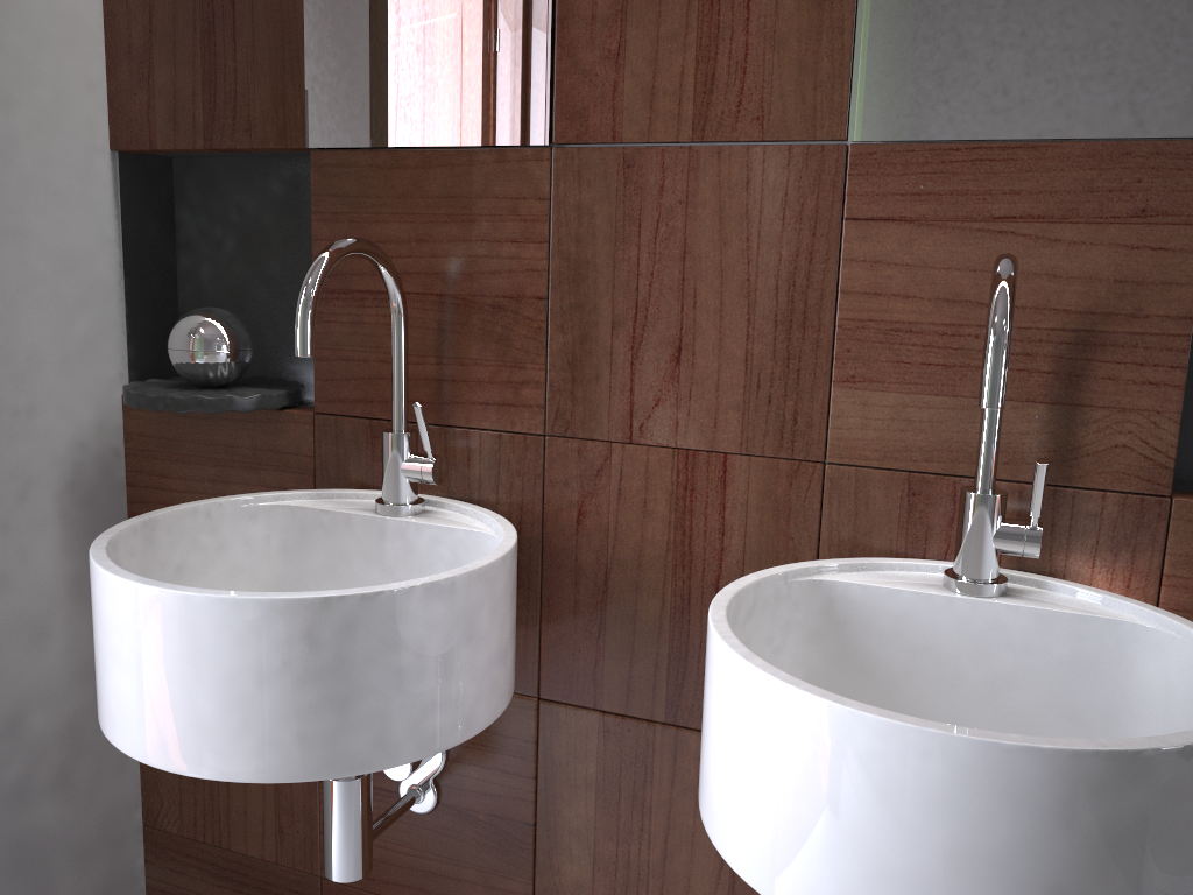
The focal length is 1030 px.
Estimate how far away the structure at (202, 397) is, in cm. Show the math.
Edges: (123, 395), (302, 395)
Physical span: about 23.3 cm
Span in the image = 302 - 123 = 179 px
Distance = focal length * physical span / span in the image = 1030 * 23.3 / 179 = 134.1 cm
